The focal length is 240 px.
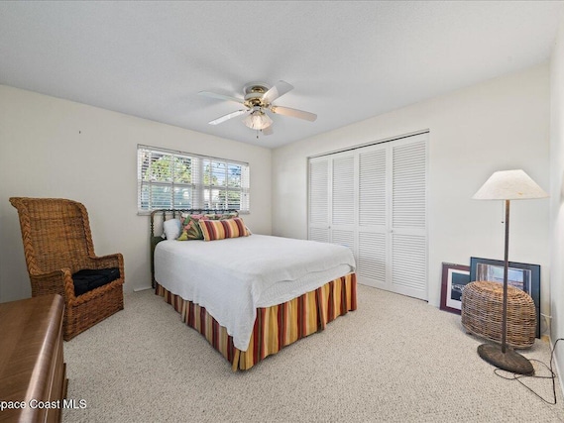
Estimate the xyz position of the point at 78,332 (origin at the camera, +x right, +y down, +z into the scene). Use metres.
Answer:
(-1.93, 1.14, 2.21)

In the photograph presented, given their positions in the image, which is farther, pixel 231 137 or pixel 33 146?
pixel 231 137

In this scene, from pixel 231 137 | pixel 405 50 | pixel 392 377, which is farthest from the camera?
pixel 231 137

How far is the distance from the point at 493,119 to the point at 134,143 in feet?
14.6

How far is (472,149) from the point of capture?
2845 millimetres

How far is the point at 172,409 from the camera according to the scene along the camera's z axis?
1447 mm

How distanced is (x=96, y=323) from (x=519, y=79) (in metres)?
4.93

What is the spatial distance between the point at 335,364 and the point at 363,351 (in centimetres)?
32

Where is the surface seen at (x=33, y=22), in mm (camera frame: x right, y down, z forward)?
(-1819, -1381, 1689)

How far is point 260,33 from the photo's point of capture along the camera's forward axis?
1.85m

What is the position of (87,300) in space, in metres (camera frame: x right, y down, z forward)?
(-1.90, 0.87, 2.29)

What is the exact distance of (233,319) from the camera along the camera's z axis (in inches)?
72.4

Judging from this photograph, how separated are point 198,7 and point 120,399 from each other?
2608mm

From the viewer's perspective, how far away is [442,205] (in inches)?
120

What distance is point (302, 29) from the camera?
1831mm

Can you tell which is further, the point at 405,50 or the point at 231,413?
the point at 405,50

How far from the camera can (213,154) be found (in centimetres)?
432

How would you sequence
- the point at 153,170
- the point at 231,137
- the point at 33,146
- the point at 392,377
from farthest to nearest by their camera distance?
the point at 231,137
the point at 153,170
the point at 33,146
the point at 392,377

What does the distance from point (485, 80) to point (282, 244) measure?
284cm

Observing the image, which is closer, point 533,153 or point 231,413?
point 231,413

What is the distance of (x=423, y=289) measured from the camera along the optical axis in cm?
327

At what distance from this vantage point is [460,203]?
115 inches

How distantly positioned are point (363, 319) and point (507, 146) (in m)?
2.33
